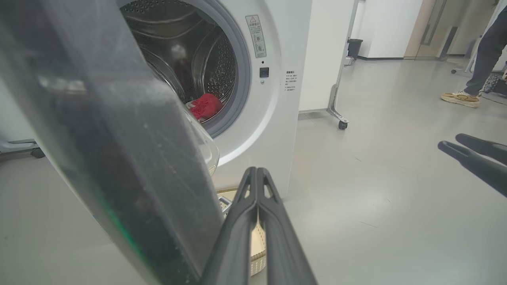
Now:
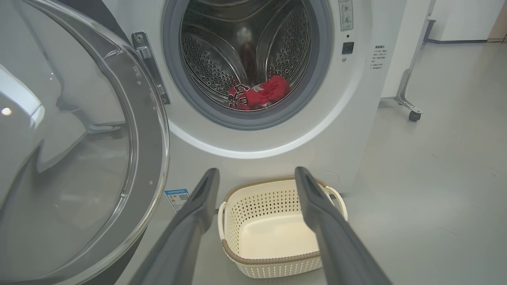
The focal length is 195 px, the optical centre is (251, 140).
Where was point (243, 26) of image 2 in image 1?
[176, 43]
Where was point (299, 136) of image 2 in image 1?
[230, 151]
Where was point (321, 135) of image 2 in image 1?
[249, 149]
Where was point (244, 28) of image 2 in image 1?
[177, 45]
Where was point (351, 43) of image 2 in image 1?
[267, 68]
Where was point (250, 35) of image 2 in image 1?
[184, 52]
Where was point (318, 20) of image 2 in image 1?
[234, 48]
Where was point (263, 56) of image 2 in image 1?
[199, 72]
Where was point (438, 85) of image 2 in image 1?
[363, 96]
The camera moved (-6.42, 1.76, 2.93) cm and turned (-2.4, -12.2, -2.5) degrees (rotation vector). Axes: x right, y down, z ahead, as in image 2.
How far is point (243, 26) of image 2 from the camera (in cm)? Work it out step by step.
In image 1: (176, 43)
Lens distortion: small
Corrected for the turn = (176, 43) rotated by (2.4, 12.2, 2.5) degrees = (224, 36)
Parallax in x = 224 - 243 = -19 px
Pixels from centre = 224 - 251 = -27 px
Depth = (focal length * move right - pixels from centre * move ahead) / parallax = (195 * (-6.42) - (-27) * 2.93) / (-19) = (-1251.9 - (-79.11)) / (-19) = -1172.79 / (-19) = 61.7 cm
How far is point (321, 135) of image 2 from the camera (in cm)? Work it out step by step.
In image 1: (249, 149)
Lens distortion: small
Corrected for the turn = (249, 149) rotated by (2.4, 12.2, 2.5) degrees = (291, 142)
Parallax in x = 291 - 321 = -30 px
Pixels from centre = 291 - 251 = 40 px
Depth = (focal length * move right - pixels from centre * move ahead) / parallax = (195 * (-6.42) - 40 * 2.93) / (-30) = (-1251.9 - 117.2) / (-30) = -1369.1 / (-30) = 45.6 cm
